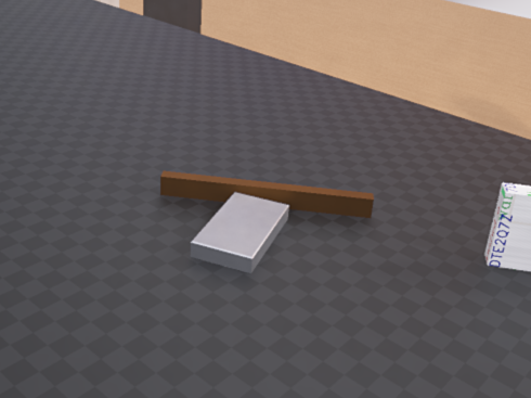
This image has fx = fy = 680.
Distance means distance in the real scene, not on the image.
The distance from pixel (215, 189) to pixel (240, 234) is 0.079 metres.
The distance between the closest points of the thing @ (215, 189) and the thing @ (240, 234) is 0.006 metres.
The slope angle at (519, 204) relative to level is 90 degrees.
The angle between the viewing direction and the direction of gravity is 61 degrees.
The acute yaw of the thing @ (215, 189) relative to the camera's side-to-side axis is 5 degrees.
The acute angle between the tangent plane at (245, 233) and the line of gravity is 90 degrees.
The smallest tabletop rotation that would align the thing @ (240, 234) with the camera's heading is 17 degrees.
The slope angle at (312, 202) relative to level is 90 degrees.
